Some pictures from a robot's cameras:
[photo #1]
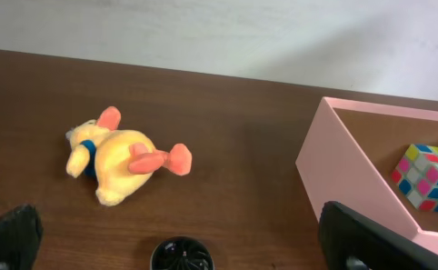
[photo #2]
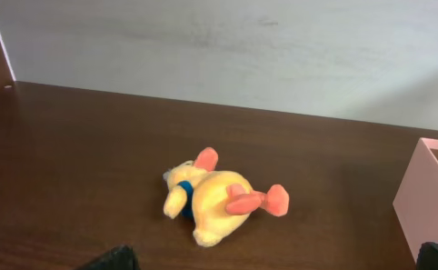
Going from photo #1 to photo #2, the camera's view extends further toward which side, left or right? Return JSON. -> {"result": "left"}
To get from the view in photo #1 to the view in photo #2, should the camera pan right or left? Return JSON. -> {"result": "left"}
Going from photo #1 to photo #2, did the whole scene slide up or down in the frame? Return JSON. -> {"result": "down"}
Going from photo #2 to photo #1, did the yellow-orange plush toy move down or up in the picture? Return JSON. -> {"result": "up"}
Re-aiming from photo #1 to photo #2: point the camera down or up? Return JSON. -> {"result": "up"}
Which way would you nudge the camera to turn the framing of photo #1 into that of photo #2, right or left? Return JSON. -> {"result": "left"}
